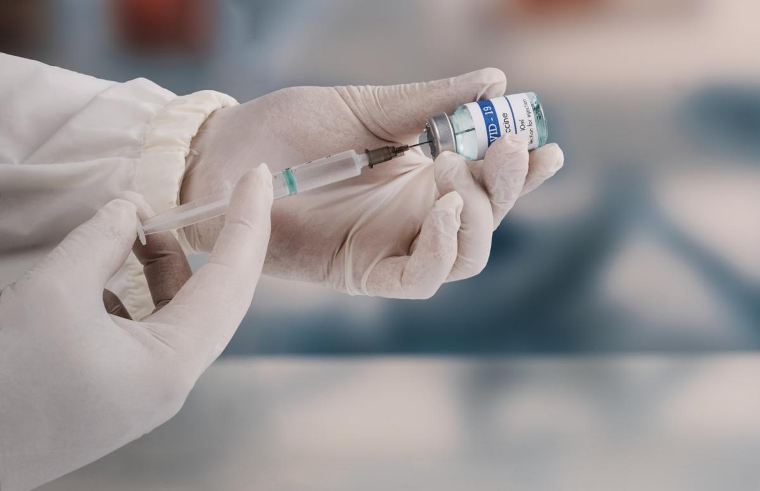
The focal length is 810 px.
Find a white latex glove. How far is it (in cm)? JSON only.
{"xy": [372, 205], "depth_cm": 39.7}
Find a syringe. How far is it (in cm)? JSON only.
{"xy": [278, 185], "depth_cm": 34.1}
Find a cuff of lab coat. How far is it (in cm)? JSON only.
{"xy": [164, 175], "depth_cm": 36.3}
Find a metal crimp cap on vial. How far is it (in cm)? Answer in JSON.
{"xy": [440, 133], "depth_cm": 33.8}
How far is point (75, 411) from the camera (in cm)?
26.6
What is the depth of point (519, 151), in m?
0.327
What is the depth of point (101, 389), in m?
0.268
